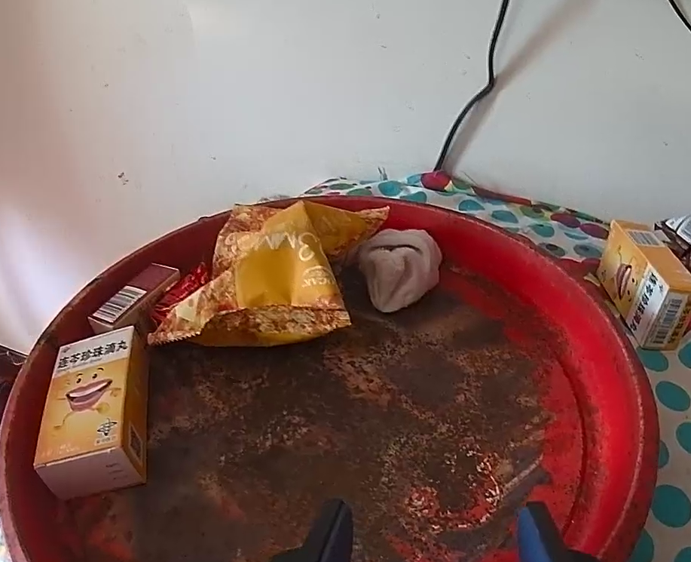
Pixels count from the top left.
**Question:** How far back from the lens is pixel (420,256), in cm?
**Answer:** Around 27.9 cm

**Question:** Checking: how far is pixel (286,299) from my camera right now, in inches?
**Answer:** Around 9.4 in

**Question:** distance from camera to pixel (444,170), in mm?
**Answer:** Around 449 mm

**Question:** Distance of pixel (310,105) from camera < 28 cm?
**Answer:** No

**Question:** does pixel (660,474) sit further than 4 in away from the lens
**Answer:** Yes

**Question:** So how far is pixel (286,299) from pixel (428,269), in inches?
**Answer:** Around 3.6 in

